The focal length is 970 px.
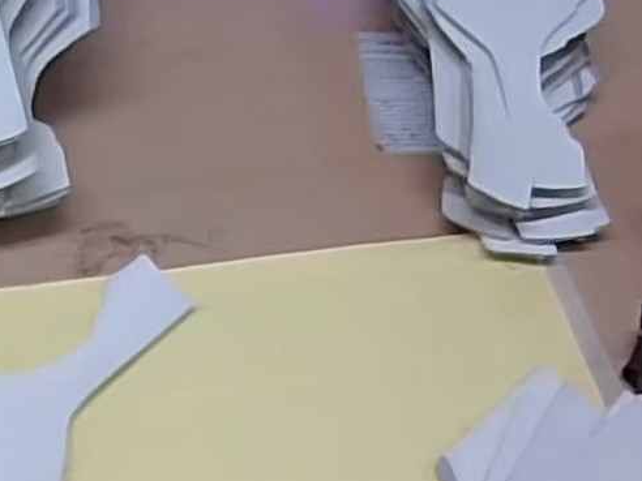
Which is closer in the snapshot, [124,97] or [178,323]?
[178,323]

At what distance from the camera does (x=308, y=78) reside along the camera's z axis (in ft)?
1.69

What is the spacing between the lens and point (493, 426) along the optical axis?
41.8 centimetres

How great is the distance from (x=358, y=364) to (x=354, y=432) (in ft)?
0.10

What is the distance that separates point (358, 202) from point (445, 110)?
0.203 ft

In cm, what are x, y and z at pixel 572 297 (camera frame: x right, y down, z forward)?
(11.6, 2.6, 47.0)

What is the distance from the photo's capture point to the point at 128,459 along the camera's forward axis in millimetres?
392

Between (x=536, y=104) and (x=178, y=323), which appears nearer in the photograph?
(x=178, y=323)

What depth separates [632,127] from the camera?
1.748 feet

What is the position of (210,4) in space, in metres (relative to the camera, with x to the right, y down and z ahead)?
(-0.062, -0.133, 0.530)

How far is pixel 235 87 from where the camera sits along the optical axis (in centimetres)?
50.3

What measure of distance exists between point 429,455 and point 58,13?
262 mm

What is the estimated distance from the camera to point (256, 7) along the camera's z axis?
53.5cm

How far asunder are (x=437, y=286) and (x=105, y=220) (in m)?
0.16

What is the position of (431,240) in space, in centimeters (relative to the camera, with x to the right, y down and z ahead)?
(5.2, -0.1, 47.5)

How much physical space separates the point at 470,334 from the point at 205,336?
119 millimetres

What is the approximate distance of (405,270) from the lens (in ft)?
1.51

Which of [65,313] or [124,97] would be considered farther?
[124,97]

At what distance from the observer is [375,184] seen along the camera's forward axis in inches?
19.15

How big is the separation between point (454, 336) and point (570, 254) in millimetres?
78

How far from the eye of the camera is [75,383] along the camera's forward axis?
1.326ft
